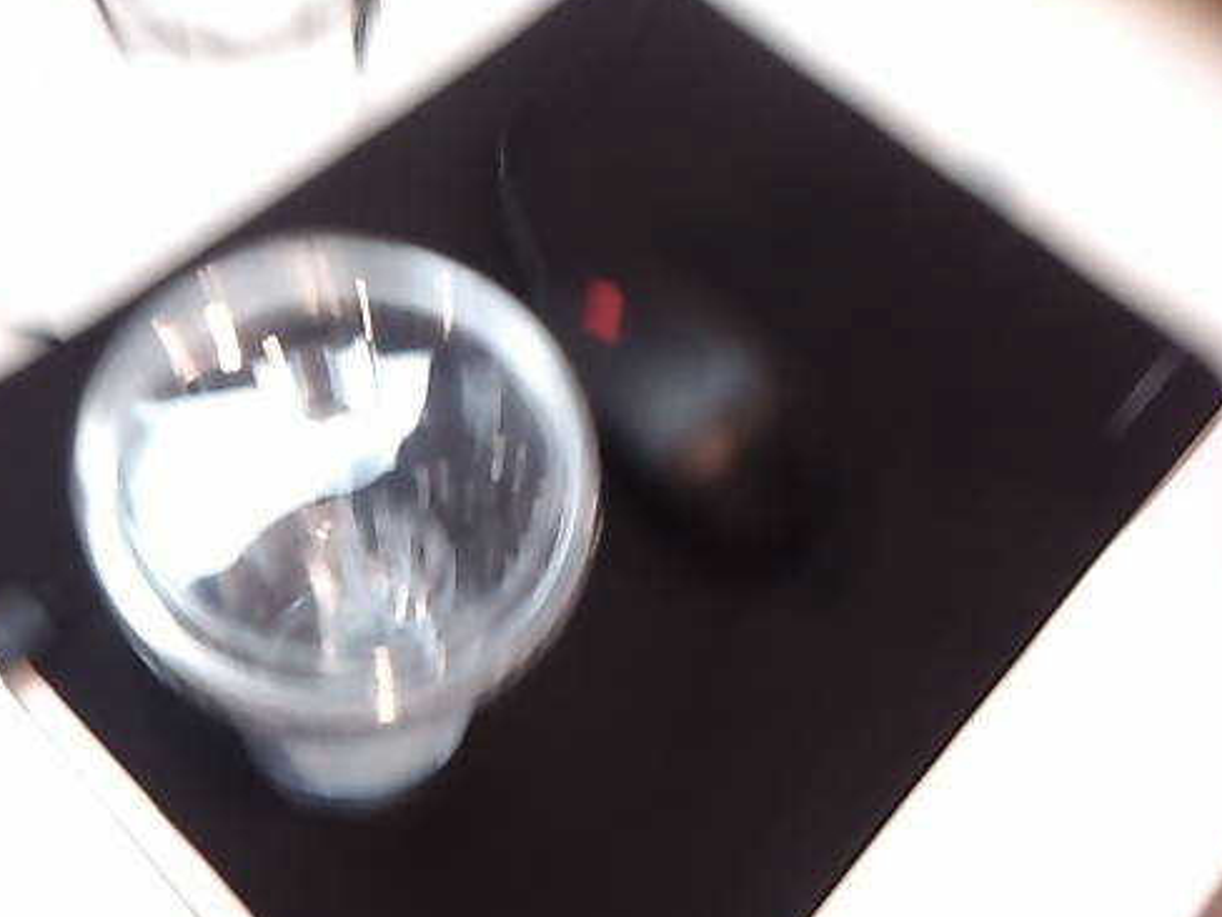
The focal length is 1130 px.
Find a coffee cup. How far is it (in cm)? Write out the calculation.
Location: (331, 504)
Endpoints: (146, 306), (527, 663)
Apparent span = sqrt((527 - 146)^2 + (663 - 306)^2) = 522 px
Real span: about 9.9 cm
Distance from the camera = focal length * real span / apparent span = 1130 * 9.9 / 522 = 21.4 cm
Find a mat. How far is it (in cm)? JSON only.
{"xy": [852, 682], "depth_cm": 33.7}
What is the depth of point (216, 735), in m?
0.313
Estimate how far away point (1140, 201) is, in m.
0.437
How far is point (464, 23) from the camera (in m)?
0.443
